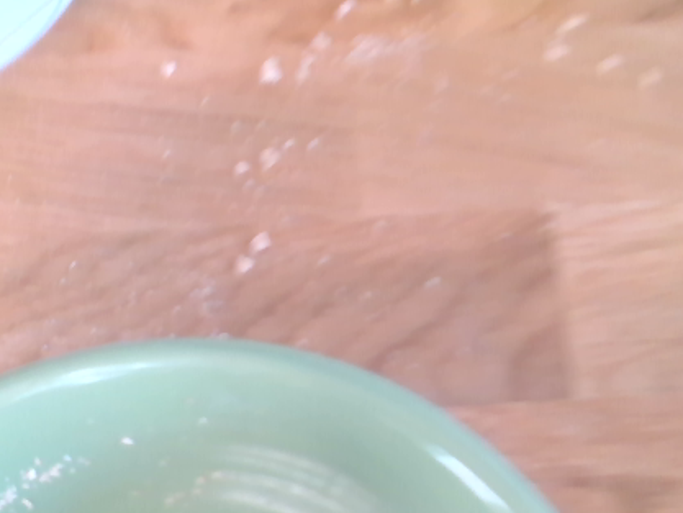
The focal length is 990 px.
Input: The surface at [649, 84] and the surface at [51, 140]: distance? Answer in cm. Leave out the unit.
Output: 16.2
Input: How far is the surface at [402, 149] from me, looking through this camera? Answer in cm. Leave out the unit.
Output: 26.7
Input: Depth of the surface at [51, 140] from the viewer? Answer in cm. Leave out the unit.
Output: 26.2
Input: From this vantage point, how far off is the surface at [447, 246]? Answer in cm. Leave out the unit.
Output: 26.0
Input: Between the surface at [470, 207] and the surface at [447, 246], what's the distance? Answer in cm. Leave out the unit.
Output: 1.3
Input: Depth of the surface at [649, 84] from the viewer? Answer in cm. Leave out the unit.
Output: 27.8
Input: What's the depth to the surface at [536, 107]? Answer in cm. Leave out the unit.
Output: 27.3
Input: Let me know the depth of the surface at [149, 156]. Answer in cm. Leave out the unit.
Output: 26.2
